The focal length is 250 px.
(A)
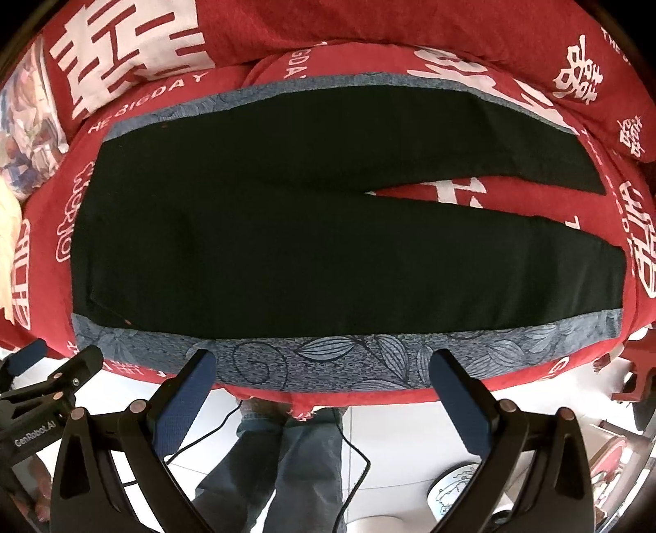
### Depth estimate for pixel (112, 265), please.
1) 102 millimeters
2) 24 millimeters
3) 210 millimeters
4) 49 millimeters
3

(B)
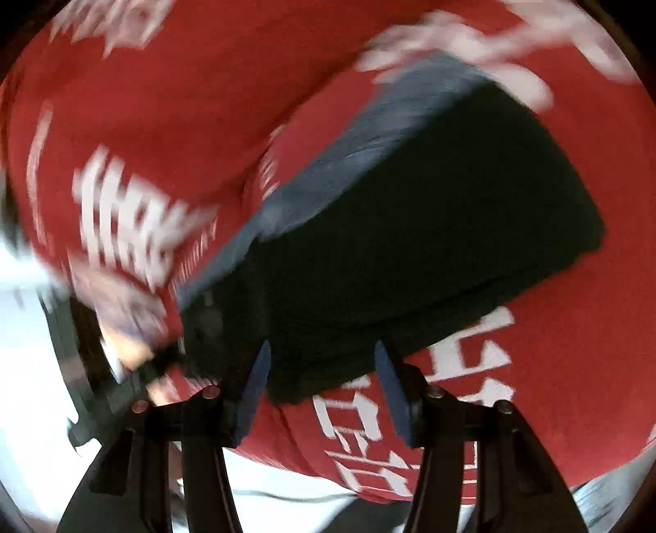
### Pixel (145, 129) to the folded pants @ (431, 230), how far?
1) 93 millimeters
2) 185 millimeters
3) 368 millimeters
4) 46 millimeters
3

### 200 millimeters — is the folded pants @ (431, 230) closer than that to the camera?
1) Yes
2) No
1

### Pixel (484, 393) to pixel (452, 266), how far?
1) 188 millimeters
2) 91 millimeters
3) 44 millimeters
2

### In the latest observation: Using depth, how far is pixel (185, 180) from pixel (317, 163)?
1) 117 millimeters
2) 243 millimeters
2

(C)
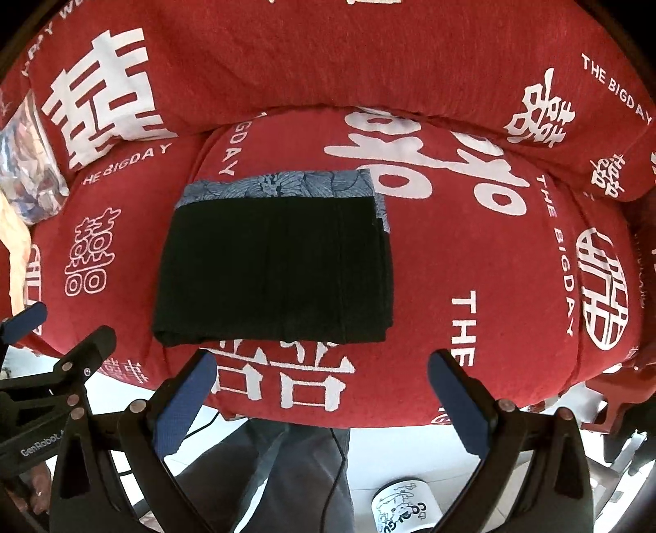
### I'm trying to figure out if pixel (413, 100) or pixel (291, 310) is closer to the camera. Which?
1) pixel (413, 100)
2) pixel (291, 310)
2

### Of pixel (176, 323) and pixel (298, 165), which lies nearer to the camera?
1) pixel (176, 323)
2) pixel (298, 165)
1

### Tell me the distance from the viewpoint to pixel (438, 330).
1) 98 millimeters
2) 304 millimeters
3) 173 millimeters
2

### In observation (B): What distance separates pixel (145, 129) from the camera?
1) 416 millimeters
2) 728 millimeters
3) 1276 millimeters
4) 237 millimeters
4

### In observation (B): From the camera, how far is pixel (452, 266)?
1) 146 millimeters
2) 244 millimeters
1

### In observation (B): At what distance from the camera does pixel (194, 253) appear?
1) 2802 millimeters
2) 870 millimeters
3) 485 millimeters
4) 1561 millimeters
3

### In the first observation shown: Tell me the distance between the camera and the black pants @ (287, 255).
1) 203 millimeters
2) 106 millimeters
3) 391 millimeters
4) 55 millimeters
1

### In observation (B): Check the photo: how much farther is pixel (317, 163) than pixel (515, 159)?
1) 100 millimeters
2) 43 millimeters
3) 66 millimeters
1

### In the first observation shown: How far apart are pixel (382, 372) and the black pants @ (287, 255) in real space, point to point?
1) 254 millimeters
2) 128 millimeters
2

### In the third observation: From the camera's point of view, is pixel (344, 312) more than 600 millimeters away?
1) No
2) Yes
1

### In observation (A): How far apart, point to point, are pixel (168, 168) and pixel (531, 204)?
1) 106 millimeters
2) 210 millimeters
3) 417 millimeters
3

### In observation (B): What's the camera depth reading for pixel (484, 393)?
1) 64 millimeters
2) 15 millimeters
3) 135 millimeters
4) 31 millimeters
3

